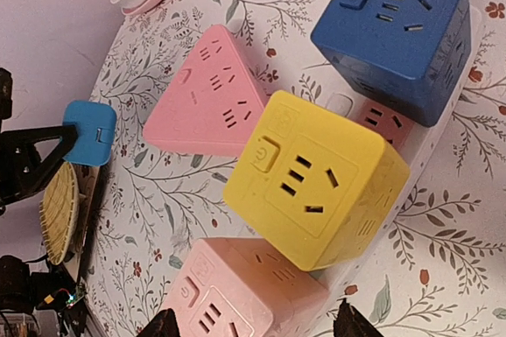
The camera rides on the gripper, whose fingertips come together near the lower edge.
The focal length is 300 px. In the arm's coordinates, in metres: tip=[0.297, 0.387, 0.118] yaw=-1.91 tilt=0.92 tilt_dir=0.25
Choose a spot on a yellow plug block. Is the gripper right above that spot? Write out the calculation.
Yellow plug block: at (316, 181)
Spot straight below the gripper: (354, 286)
Offset right in the picture ≈ 0.017 m (measured parallel to the ground, though from here the point appears left of the landing spot)
Offset up in the picture ≈ 0.052 m
Picture right, in the arm's axes = (cos(yaw), sin(yaw)) = (cos(-1.91), sin(-1.91)) = (-0.333, -0.943)
Picture up, in the arm's axes = (-sin(yaw), cos(yaw)) = (0.943, -0.333)
Move = offset right × picture right + offset up × picture up = 0.017 × (-0.333, -0.943) + 0.052 × (0.943, -0.333) = (0.043, -0.033) m
Goal = tip + move = (0.297, 0.387) + (0.043, -0.033) = (0.340, 0.354) m
Length of the move = √(0.043² + (-0.033)²) = 0.054 m
Lined up (within 0.02 m)? 0.054 ≥ 0.02, so no
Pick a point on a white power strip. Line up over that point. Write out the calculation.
White power strip: at (421, 142)
Spot straight below the gripper: (354, 286)
Offset right in the picture ≈ 0.056 m
Offset up in the picture ≈ 0.077 m
Picture right, in the arm's axes = (cos(yaw), sin(yaw)) = (cos(-1.91), sin(-1.91)) = (-0.333, -0.943)
Picture up, in the arm's axes = (-sin(yaw), cos(yaw)) = (0.943, -0.333)
Move = offset right × picture right + offset up × picture up = 0.056 × (-0.333, -0.943) + 0.077 × (0.943, -0.333) = (0.054, -0.078) m
Goal = tip + move = (0.297, 0.387) + (0.054, -0.078) = (0.351, 0.309) m
Length of the move = √(0.054² + (-0.078)²) = 0.095 m
Lined up already (within 0.02 m)? 0.095 ≥ 0.02, so no
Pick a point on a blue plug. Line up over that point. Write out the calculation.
Blue plug: at (392, 30)
Spot straight below the gripper: (354, 286)
Offset right in the picture ≈ 0.059 m
Offset up in the picture ≈ 0.107 m
Picture right, in the arm's axes = (cos(yaw), sin(yaw)) = (cos(-1.91), sin(-1.91)) = (-0.333, -0.943)
Picture up, in the arm's axes = (-sin(yaw), cos(yaw)) = (0.943, -0.333)
Move = offset right × picture right + offset up × picture up = 0.059 × (-0.333, -0.943) + 0.107 × (0.943, -0.333) = (0.081, -0.091) m
Goal = tip + move = (0.297, 0.387) + (0.081, -0.091) = (0.378, 0.296) m
Length of the move = √(0.081² + (-0.091)²) = 0.122 m
Lined up already (within 0.02 m)? 0.122 ≥ 0.02, so no
